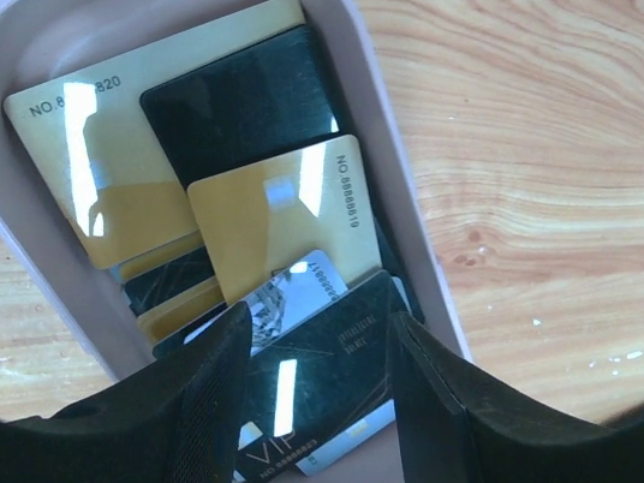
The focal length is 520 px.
### Please tell me the depth of the surface at (628, 275) as seen from the camera. (Unit: centimetres)
24 cm

### I want to know how far the surface at (553, 393) is from the camera. (Unit: centimetres)
25 cm

### Along the viewing direction, how far away is the surface at (55, 49)? (Unit: centimetres)
15 cm

### What is the distance between the camera and the surface at (565, 23)? (Unit: centimetres)
19 cm

